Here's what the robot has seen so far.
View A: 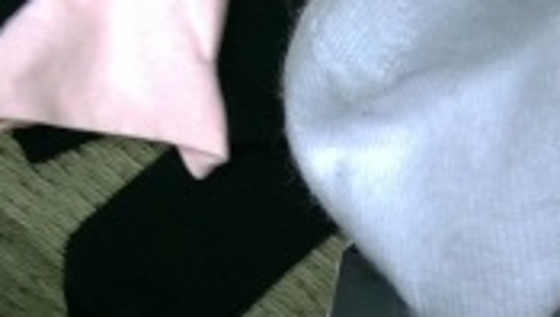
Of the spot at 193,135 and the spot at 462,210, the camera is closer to the spot at 462,210.
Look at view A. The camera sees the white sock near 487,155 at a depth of 8 cm.
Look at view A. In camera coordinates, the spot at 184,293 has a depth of 33 cm.
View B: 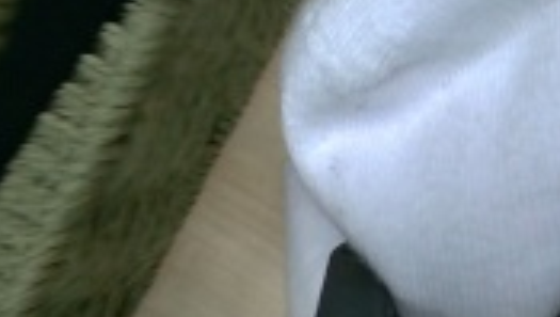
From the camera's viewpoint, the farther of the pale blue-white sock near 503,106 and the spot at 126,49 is the spot at 126,49.
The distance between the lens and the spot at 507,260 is 8 cm.
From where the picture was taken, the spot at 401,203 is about 9 cm away.
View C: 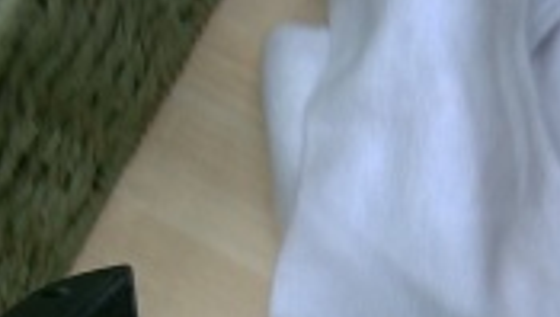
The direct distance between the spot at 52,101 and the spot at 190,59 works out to 5 cm.
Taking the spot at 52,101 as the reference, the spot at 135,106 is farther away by 3 cm.
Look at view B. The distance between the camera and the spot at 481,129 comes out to 8 cm.
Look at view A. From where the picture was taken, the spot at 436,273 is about 9 cm away.
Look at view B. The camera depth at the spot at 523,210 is 8 cm.
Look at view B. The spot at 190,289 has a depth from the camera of 20 cm.
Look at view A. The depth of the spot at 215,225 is 33 cm.
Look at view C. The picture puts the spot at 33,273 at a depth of 19 cm.
